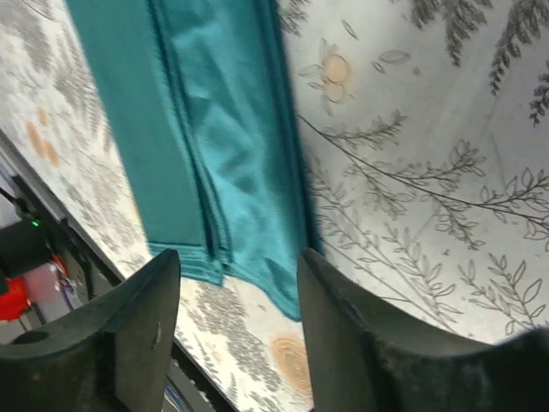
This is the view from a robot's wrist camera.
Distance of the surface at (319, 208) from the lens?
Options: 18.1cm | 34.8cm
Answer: 18.1cm
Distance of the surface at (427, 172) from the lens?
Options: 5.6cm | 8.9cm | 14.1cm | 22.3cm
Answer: 14.1cm
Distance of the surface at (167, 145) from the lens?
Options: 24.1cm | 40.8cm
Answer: 24.1cm
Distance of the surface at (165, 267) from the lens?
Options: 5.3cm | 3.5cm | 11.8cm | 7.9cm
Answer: 11.8cm
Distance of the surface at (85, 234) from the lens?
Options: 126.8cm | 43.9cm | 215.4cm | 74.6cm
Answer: 43.9cm
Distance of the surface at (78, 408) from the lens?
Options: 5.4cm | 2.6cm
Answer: 5.4cm
